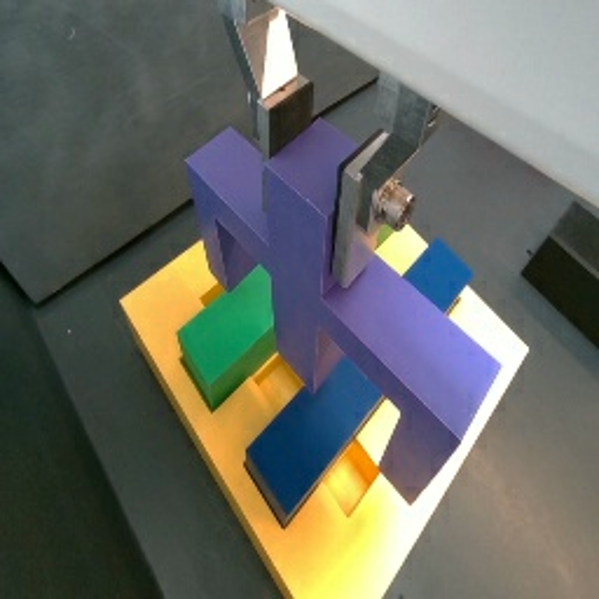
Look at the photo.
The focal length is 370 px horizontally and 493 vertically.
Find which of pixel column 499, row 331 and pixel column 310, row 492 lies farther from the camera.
pixel column 499, row 331
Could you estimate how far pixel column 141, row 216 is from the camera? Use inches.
14.1
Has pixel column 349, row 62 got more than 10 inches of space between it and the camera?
yes
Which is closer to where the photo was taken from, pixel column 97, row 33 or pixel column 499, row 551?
pixel column 499, row 551
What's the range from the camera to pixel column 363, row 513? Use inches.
9.0
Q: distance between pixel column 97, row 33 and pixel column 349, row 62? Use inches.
12.0
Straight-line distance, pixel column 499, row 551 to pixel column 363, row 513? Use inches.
5.1
